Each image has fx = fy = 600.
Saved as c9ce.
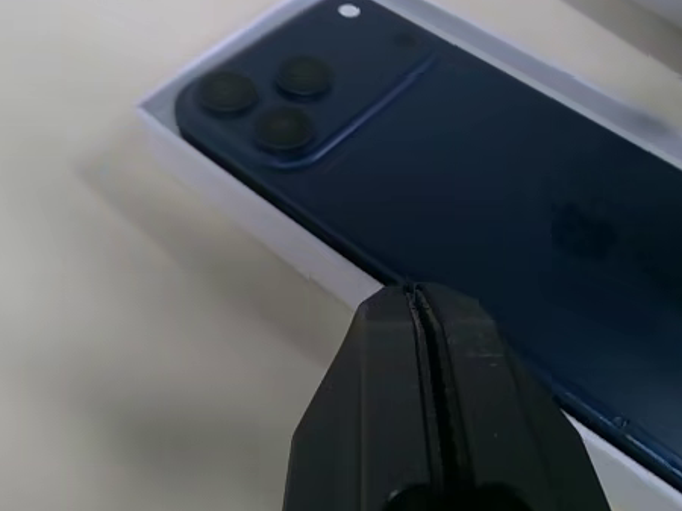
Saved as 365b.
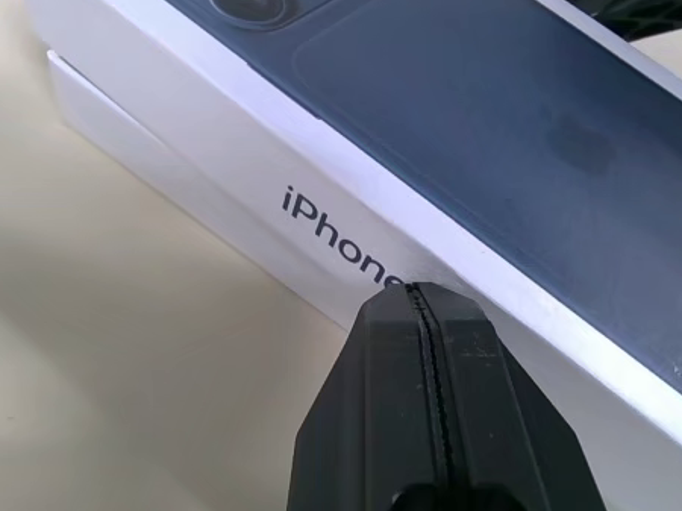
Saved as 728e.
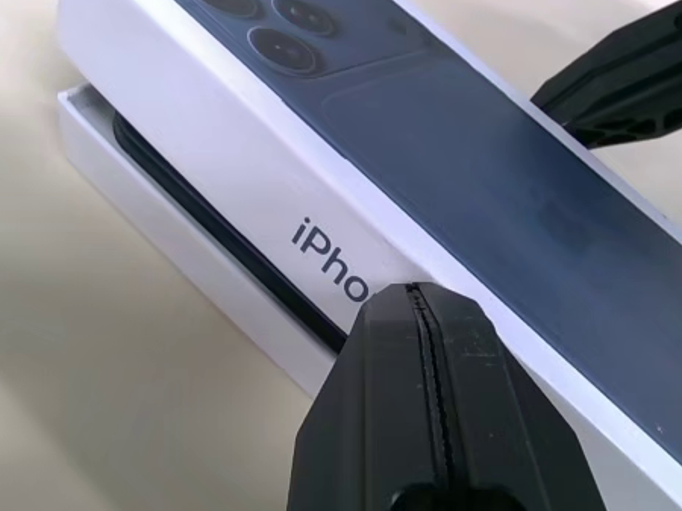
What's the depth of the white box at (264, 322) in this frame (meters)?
0.126

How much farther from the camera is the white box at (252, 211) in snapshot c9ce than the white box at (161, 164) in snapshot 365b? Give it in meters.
0.026

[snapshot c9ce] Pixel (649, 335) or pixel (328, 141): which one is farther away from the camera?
pixel (328, 141)

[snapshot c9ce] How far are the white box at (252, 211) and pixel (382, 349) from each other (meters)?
0.086

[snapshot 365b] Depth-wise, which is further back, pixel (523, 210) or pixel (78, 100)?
pixel (78, 100)

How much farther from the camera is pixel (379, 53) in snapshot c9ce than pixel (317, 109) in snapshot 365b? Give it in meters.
0.073

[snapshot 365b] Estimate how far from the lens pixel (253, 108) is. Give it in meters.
0.097

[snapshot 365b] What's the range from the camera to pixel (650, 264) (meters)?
0.097

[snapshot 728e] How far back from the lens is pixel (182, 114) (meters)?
0.111

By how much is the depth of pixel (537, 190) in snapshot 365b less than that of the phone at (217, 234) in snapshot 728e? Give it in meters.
0.022

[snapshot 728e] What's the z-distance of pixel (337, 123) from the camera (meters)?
0.111

